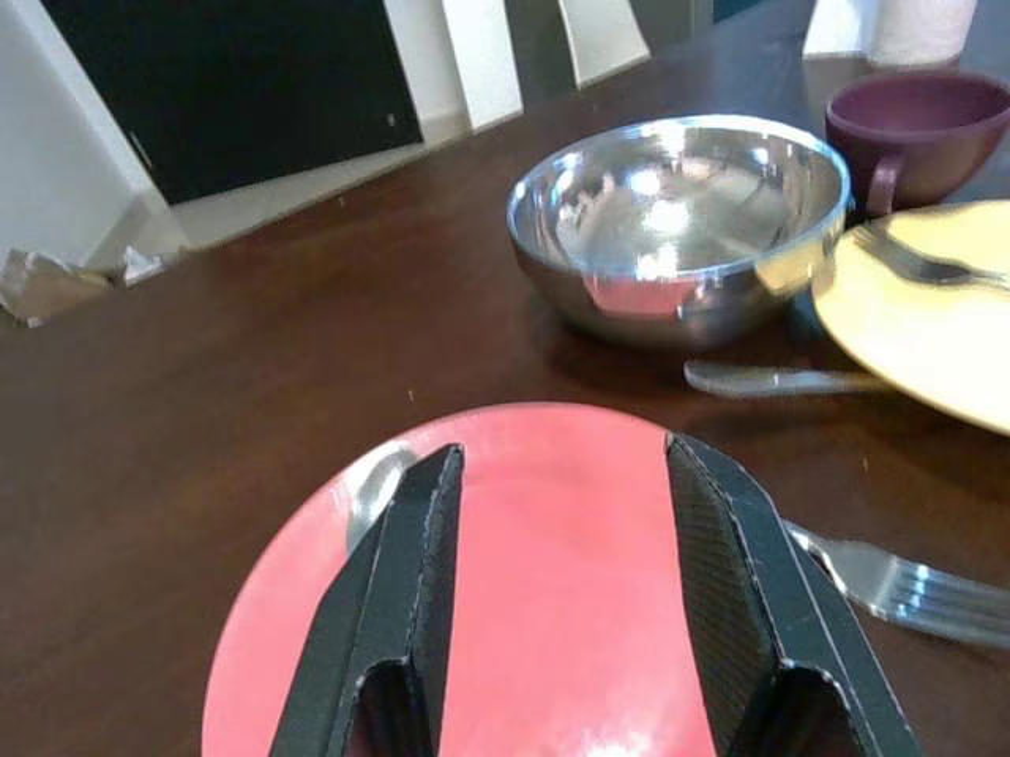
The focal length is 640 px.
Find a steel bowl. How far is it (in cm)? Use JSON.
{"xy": [668, 232], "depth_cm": 35.2}
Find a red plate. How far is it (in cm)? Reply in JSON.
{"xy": [573, 663], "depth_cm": 22.1}
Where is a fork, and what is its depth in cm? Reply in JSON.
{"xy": [903, 592], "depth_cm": 21.8}
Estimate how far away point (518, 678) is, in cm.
22.1
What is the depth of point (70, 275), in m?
1.394
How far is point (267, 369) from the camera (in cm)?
40.0
